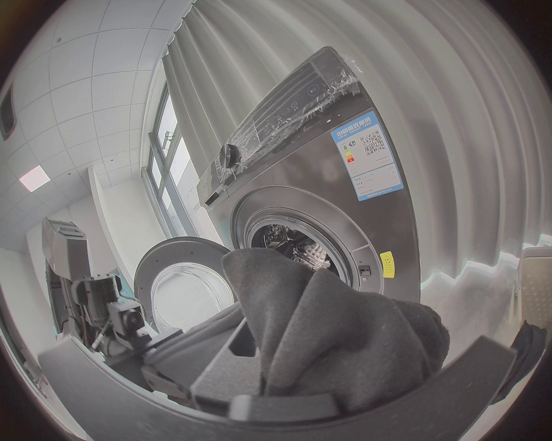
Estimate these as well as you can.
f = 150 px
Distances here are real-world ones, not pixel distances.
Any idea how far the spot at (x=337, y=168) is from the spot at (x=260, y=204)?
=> About 19.7 cm
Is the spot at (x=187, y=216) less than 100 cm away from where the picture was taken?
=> No
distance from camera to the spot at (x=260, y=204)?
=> About 34.9 cm
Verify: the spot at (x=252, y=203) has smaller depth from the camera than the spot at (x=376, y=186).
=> No
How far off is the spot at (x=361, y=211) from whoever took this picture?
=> About 20.7 cm
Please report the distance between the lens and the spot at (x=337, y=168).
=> About 20.4 cm
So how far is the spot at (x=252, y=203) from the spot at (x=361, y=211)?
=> About 24.5 cm
